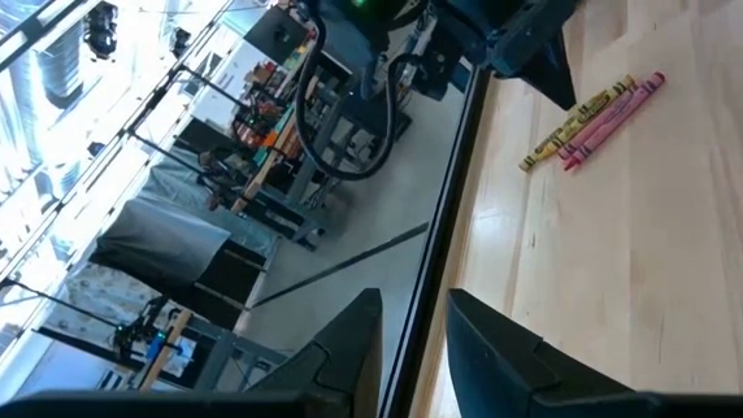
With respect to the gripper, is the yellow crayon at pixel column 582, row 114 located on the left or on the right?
right
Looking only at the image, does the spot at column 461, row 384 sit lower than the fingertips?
yes
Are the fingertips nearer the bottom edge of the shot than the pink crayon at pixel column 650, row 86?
yes
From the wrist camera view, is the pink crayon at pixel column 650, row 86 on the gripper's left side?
no
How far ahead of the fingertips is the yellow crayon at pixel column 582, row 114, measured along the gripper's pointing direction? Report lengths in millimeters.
272
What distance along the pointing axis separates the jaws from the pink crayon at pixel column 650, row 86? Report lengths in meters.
0.233
